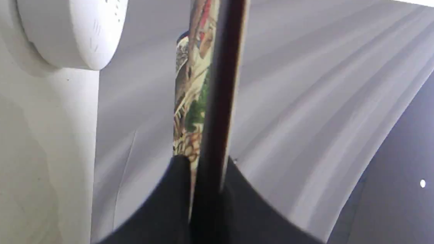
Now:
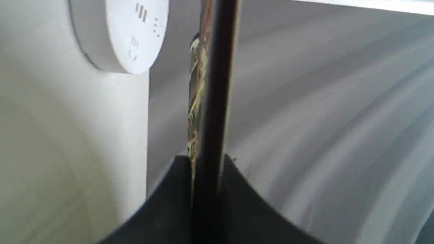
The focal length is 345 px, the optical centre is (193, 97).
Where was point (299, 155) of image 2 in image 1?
[236, 145]
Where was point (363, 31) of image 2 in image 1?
[297, 24]
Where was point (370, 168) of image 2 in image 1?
[300, 156]
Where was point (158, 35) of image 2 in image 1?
[119, 20]
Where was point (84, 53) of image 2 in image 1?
[30, 43]
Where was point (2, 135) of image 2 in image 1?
out of view
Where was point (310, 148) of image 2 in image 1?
[246, 138]
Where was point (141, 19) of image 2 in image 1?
out of view
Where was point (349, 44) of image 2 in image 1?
[284, 37]
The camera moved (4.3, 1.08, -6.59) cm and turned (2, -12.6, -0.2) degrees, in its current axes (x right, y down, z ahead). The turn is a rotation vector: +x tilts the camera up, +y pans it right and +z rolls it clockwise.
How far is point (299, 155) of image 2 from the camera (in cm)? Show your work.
In image 1: (236, 145)
Lens distortion: small
Corrected for the turn = (236, 145) rotated by (-2, 12.6, 0.2) degrees = (317, 161)
Disparity in x = 317 - 299 = 18 px
Pixels from centre = 317 - 193 = 124 px
Depth = (focal length × move right - pixels from centre × move ahead) / disparity = (345 × 4.3 - 124 × (-6.59)) / 18 = (1483.5 - (-817.16)) / 18 = 2300.66 / 18 = 127.8 cm
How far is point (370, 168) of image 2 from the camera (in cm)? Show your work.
In image 1: (300, 156)
Lens distortion: small
Corrected for the turn = (300, 156) rotated by (-2, 12.6, 0.2) degrees = (392, 176)
Disparity in x = 392 - 370 = 22 px
Pixels from centre = 392 - 193 = 199 px
Depth = (focal length × move right - pixels from centre × move ahead) / disparity = (345 × 4.3 - 199 × (-6.59)) / 22 = (1483.5 - (-1311.41)) / 22 = 2794.91 / 22 = 127.0 cm
